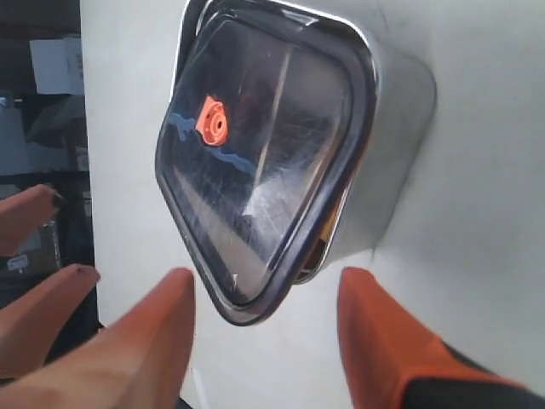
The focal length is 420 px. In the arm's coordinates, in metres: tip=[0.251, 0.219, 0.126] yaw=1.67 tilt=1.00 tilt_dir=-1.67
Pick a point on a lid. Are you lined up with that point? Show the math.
Lid: pixel (265, 163)
Going straight down, the gripper lands at: (520, 228)
Gap right in the image ≈ -0.098 m
Gap up in the image ≈ 0.023 m
Image right, in the arm's axes = (cos(yaw), sin(yaw)) = (cos(1.67), sin(1.67)) = (-0.099, 0.995)
Image up, in the arm's axes = (-sin(yaw), cos(yaw)) = (-0.995, -0.099)
Move = gap right · image right + gap up · image up = -0.098 · (-0.099, 0.995) + 0.023 · (-0.995, -0.099) = (-0.013, -0.100) m
Goal = tip + move = (0.251, 0.219) + (-0.013, -0.100) = (0.238, 0.119) m
Length of the move = √((-0.013)² + (-0.100)²) = 0.101 m
Lined up (within 0.02 m)? 0.101 ≥ 0.02, so no
